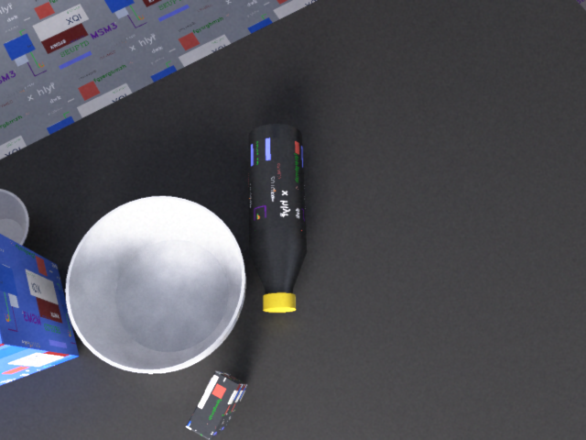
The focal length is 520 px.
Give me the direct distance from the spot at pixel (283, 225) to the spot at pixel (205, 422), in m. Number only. 0.181
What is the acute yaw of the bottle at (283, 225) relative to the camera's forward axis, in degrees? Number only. 5
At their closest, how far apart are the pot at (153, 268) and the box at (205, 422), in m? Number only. 0.019
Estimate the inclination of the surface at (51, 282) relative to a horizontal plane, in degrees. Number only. 90
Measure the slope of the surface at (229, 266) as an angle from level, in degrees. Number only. 61
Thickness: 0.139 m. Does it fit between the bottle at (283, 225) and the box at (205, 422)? No
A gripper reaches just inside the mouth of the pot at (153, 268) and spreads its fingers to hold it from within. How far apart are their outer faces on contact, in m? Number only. 0.146
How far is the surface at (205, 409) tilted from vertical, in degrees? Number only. 90
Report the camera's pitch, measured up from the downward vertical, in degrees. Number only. 18
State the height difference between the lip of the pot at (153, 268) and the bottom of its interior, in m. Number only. 0.068
